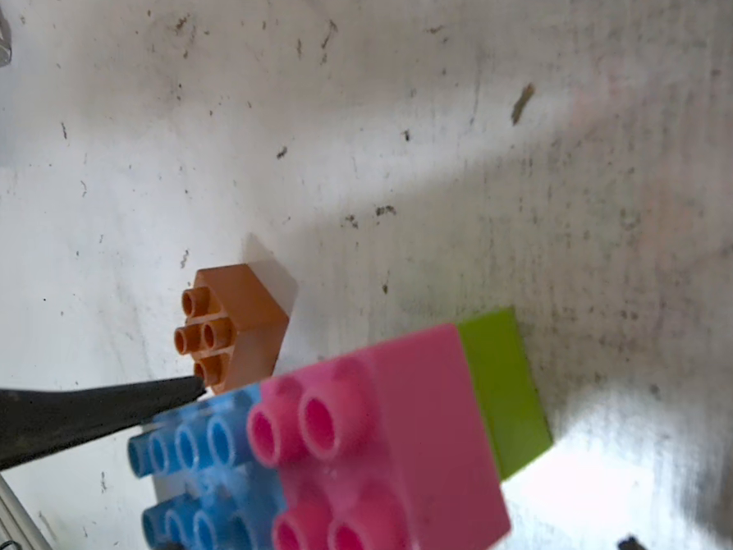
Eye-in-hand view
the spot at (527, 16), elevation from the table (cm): 0.0
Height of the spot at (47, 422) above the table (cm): 6.9
